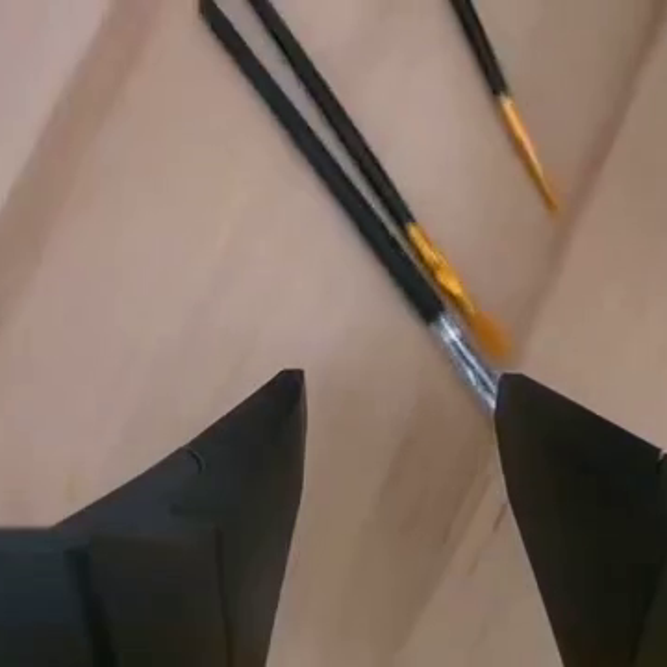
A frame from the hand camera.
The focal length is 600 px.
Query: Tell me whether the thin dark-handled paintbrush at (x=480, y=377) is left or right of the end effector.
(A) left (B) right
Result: B
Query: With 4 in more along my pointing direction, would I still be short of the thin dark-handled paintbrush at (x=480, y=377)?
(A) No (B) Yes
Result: A
